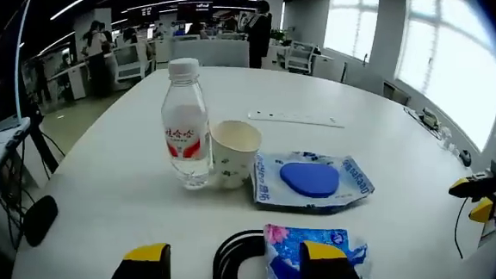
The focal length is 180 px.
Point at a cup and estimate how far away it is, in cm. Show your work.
Pixel: (236, 140)
Edge pixels: (236, 120), (236, 188)
Span in the image = 188 - 120 = 68 px
Actual span ~ 9.4 cm
Distance from the camera = focal length * actual span / span in the image = 180 * 9.4 / 68 = 24.9 cm
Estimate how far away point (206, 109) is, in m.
0.196
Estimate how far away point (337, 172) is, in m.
0.288
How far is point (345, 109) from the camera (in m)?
0.565
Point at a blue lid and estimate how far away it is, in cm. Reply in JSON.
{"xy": [314, 180], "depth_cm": 27.0}
